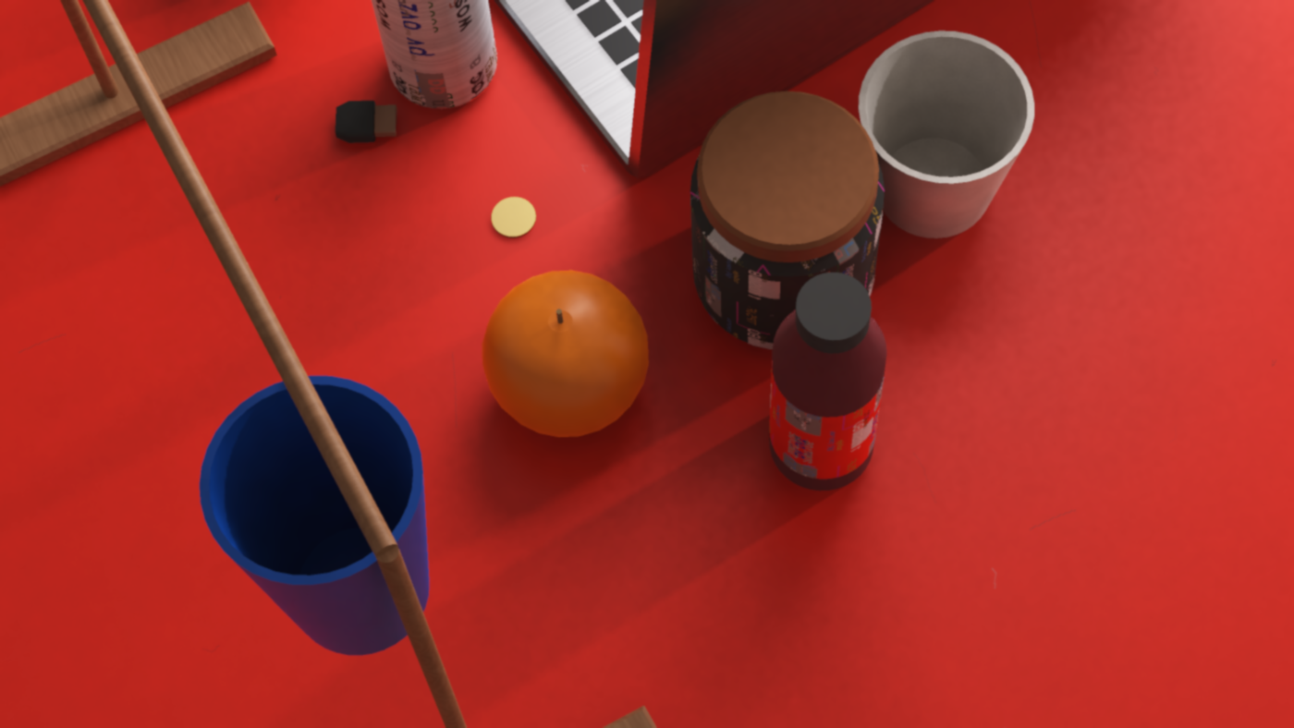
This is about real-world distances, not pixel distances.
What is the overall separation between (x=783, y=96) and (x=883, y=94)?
0.07 metres

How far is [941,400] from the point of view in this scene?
109.8 cm

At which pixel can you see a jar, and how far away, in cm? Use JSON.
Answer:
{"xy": [781, 209], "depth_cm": 102.4}

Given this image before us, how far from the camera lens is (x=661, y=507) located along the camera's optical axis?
1.08 m

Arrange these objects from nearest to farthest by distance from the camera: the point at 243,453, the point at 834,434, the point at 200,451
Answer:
1. the point at 243,453
2. the point at 834,434
3. the point at 200,451

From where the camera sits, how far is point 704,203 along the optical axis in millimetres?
1031

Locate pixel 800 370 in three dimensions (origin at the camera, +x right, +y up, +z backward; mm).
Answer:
(63, -3, -983)

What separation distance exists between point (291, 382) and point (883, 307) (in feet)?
1.50

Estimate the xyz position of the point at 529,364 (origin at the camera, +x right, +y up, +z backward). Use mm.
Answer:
(-51, 0, -1043)

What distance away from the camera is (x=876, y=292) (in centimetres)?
112.1

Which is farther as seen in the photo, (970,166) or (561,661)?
(970,166)

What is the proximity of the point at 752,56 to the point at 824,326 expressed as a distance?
0.602 feet

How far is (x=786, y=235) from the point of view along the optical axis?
1.02 metres

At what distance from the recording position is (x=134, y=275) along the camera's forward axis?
1.14 metres

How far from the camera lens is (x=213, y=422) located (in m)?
1.10

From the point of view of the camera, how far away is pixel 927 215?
43.37 inches

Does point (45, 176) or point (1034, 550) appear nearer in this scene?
point (1034, 550)

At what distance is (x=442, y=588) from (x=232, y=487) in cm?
33.1
